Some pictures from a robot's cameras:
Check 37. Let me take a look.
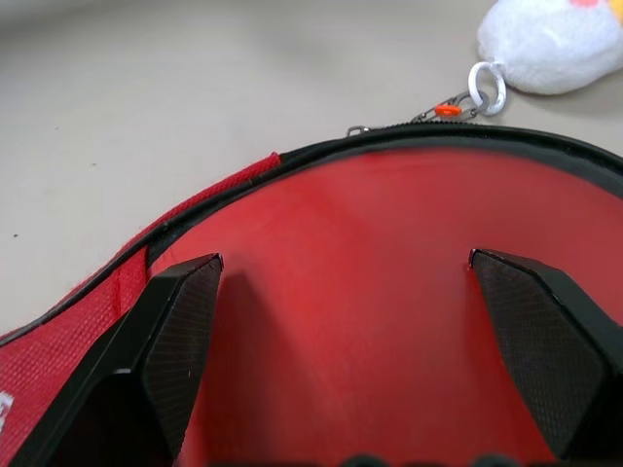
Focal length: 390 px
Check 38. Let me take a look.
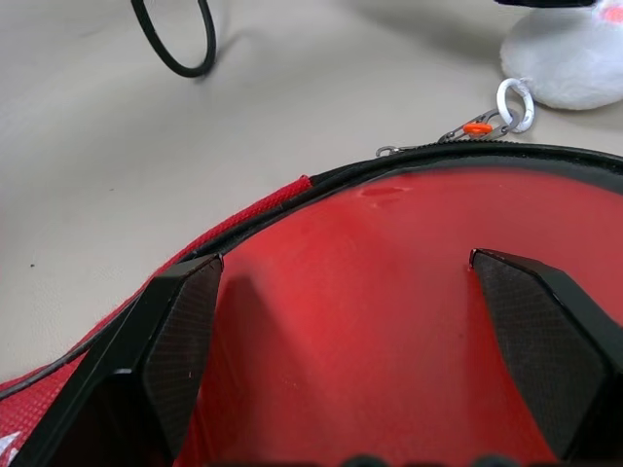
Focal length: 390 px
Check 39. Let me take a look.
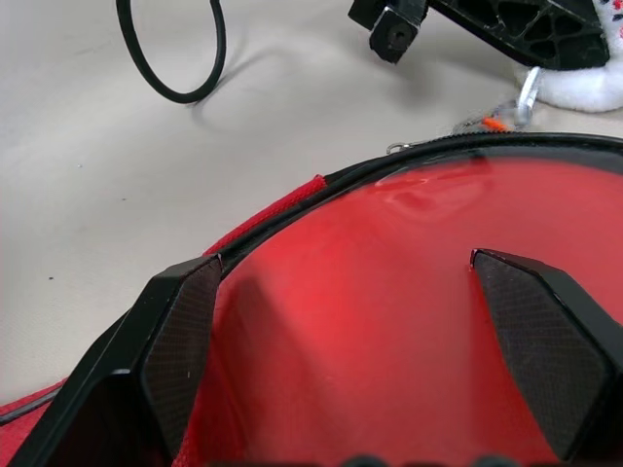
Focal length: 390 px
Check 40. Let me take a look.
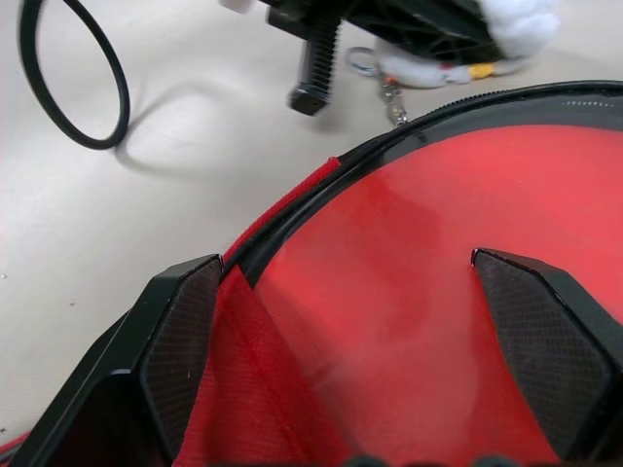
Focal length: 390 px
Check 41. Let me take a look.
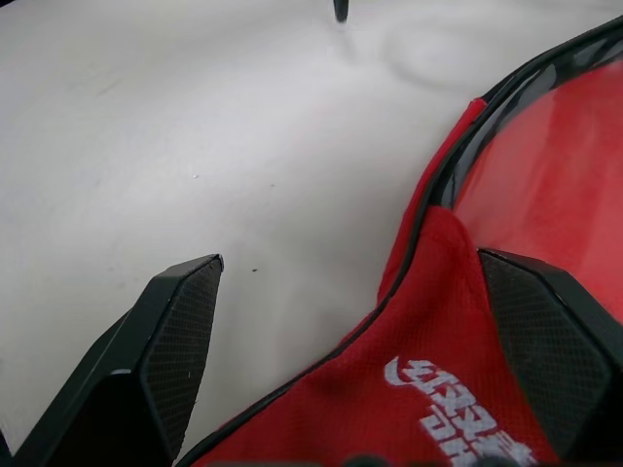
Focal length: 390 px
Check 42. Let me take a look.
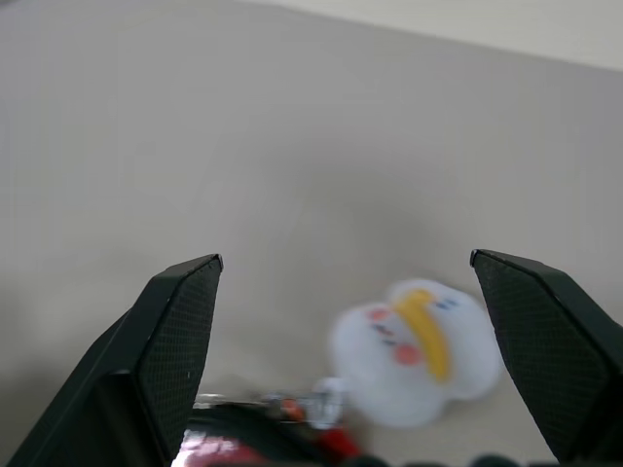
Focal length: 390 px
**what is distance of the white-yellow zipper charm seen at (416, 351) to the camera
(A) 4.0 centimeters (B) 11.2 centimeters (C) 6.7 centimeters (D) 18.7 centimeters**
(D) 18.7 centimeters

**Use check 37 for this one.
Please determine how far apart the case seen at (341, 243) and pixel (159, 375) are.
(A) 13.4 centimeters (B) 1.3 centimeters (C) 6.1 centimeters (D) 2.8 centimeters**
(C) 6.1 centimeters

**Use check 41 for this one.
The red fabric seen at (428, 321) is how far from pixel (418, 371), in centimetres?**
1.4 centimeters

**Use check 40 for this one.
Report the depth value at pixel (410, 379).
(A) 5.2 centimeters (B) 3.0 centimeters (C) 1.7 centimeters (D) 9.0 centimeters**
(D) 9.0 centimeters

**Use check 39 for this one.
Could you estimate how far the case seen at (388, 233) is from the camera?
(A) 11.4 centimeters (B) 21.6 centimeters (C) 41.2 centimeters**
(A) 11.4 centimeters

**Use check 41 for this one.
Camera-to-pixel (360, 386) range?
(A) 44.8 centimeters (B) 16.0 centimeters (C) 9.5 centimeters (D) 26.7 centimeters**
(C) 9.5 centimeters

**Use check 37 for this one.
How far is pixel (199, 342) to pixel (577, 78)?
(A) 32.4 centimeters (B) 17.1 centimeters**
(B) 17.1 centimeters

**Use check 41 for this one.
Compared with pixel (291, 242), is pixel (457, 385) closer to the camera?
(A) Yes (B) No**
(A) Yes

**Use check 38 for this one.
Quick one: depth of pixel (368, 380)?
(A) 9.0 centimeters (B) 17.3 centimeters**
(A) 9.0 centimeters

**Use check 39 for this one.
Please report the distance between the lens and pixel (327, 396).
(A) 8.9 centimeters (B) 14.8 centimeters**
(A) 8.9 centimeters

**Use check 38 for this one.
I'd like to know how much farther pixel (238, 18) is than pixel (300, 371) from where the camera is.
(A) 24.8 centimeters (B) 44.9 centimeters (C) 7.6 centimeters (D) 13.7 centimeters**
(D) 13.7 centimeters

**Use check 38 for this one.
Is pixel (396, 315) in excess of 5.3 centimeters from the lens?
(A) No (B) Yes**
(B) Yes

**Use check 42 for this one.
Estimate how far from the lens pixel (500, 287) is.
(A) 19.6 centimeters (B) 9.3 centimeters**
(B) 9.3 centimeters

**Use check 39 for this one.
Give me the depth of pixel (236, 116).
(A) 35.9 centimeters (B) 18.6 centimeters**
(B) 18.6 centimeters

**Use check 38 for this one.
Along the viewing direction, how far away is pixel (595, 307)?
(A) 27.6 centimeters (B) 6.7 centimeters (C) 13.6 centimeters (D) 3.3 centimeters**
(B) 6.7 centimeters

